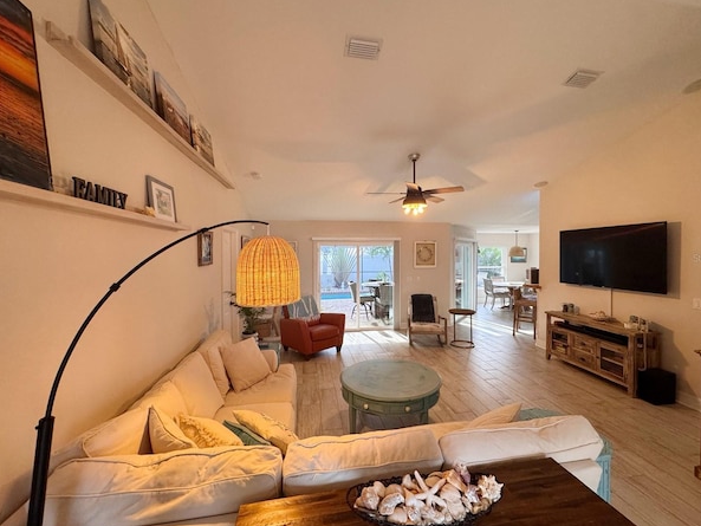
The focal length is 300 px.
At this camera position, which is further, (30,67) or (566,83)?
(566,83)

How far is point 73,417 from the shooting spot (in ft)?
4.70

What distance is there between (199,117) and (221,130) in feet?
1.12

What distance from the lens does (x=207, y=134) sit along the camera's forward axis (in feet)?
10.3

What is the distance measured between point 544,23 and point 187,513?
3340 mm

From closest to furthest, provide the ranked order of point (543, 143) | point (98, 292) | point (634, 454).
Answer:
1. point (98, 292)
2. point (634, 454)
3. point (543, 143)

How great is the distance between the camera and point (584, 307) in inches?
172

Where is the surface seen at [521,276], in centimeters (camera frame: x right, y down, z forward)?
(615, 46, 1059)

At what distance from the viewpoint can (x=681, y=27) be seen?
218cm

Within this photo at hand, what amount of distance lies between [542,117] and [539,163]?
1.23 metres

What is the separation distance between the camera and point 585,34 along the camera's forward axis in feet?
7.09

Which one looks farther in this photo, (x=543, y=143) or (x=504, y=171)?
(x=504, y=171)

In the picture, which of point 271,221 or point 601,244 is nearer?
point 601,244

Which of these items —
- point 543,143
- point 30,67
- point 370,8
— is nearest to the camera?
point 30,67

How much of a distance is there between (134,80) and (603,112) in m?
4.38

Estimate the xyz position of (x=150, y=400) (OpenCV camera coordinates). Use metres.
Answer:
(-1.09, 0.75, 1.70)

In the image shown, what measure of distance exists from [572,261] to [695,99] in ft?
7.29

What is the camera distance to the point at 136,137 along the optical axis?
193cm

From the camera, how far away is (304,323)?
15.7 ft

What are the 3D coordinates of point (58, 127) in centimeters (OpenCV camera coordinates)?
(-124, -58, 131)

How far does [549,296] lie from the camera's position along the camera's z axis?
5015 mm

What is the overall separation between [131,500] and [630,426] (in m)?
3.87

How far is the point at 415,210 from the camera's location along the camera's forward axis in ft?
12.1
